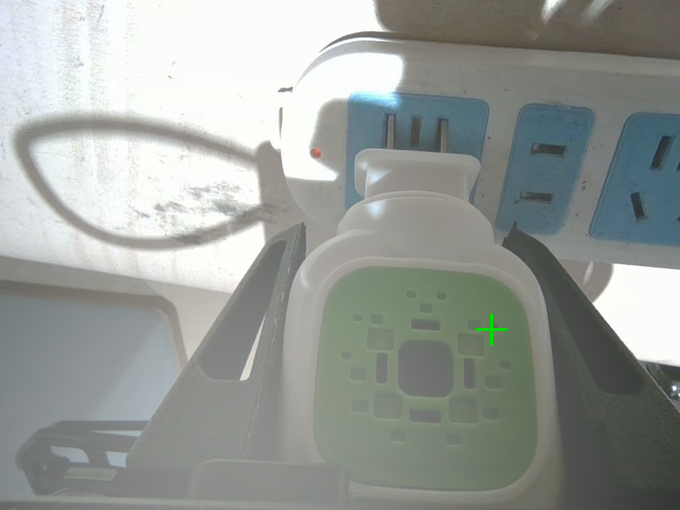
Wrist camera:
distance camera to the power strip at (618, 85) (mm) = 115
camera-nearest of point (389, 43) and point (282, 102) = point (389, 43)
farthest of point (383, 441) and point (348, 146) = point (348, 146)
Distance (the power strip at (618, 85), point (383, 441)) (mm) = 106
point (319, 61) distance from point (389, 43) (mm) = 20
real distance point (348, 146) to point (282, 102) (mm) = 33
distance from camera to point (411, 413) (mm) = 75
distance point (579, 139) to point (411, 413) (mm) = 92
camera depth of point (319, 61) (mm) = 126
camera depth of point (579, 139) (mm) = 123
